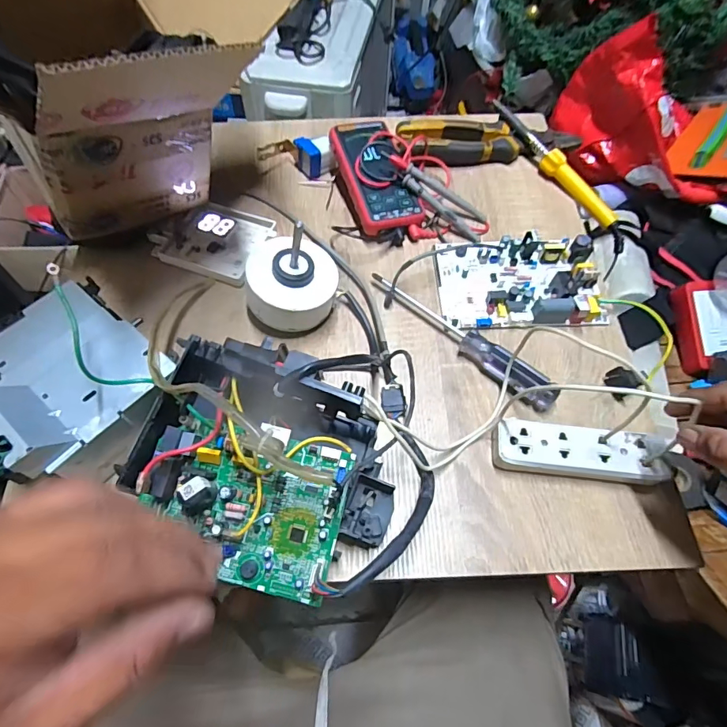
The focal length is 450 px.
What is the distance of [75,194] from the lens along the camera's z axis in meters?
0.421

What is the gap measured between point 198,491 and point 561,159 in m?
0.557

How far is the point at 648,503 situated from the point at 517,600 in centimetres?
17.7

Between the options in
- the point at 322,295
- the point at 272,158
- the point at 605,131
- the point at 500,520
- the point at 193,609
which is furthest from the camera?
the point at 605,131

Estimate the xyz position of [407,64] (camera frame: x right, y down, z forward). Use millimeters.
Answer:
(148, -1040, 1683)

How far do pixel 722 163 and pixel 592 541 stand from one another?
0.865m

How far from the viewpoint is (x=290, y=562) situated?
0.330 m

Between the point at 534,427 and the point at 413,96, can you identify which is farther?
the point at 413,96

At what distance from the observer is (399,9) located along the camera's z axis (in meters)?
1.694

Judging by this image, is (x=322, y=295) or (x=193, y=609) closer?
(x=193, y=609)

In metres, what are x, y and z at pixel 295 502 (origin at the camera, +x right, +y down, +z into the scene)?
(-0.054, 0.110, 0.343)

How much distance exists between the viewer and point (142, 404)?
36.9 centimetres

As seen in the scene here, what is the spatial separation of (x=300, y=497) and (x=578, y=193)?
49.6 cm

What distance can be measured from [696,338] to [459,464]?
670 millimetres

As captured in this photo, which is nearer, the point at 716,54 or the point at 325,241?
the point at 325,241

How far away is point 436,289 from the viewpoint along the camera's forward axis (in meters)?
0.505

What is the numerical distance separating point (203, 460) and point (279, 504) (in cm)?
6.9

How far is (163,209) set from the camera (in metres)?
0.502

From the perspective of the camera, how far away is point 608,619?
825 millimetres

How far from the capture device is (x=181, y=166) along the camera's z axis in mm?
468

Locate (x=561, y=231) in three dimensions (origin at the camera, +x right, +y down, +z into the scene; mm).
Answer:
(231, -153, 555)

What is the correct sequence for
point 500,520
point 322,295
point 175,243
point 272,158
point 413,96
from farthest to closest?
1. point 413,96
2. point 272,158
3. point 175,243
4. point 322,295
5. point 500,520

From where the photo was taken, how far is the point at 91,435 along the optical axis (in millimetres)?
342
